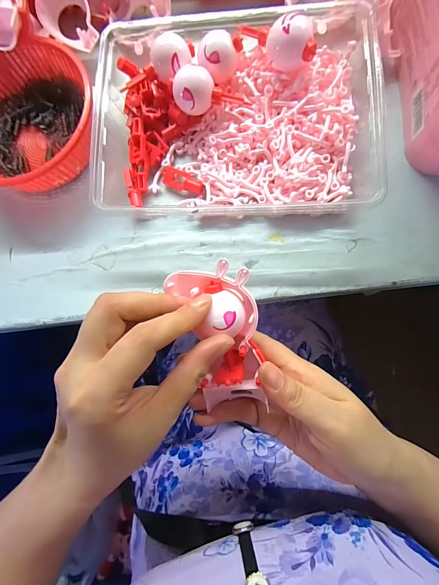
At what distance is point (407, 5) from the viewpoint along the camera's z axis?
0.749 ft

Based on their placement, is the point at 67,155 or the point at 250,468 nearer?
the point at 67,155

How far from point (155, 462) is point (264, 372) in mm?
304

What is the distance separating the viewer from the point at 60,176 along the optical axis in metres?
0.253

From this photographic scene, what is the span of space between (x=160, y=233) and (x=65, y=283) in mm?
99

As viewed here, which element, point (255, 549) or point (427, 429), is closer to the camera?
point (255, 549)

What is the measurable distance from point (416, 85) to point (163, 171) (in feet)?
0.719

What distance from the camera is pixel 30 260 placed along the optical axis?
271 mm

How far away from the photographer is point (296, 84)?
22.2cm

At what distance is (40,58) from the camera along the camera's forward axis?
0.264 meters

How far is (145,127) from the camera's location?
0.256 m

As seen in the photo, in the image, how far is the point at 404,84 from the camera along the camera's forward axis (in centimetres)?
24.4

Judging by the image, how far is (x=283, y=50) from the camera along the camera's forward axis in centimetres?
21.2

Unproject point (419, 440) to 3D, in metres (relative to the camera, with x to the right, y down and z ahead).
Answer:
(0.578, 0.427, 0.822)

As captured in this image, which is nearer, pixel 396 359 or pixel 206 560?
pixel 206 560

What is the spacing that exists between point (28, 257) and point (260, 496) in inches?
12.95

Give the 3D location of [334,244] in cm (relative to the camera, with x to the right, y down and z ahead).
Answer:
(9.9, -4.1, 24.2)

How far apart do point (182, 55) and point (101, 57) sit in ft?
0.218

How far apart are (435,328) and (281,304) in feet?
2.703

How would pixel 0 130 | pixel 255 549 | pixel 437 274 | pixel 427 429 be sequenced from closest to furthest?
1. pixel 255 549
2. pixel 437 274
3. pixel 0 130
4. pixel 427 429

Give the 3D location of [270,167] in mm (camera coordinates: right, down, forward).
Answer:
(43, -106, 239)

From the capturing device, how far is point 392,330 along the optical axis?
901 mm

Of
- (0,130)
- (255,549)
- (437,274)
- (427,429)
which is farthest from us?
(427,429)
